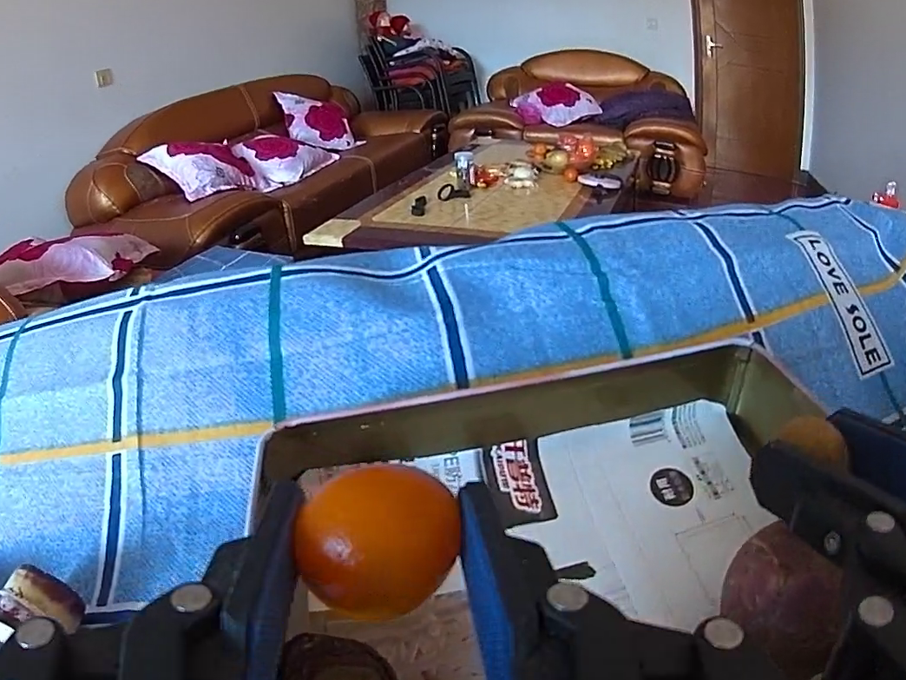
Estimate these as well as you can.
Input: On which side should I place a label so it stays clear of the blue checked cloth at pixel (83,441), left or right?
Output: right
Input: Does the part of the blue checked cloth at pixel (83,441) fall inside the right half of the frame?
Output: no
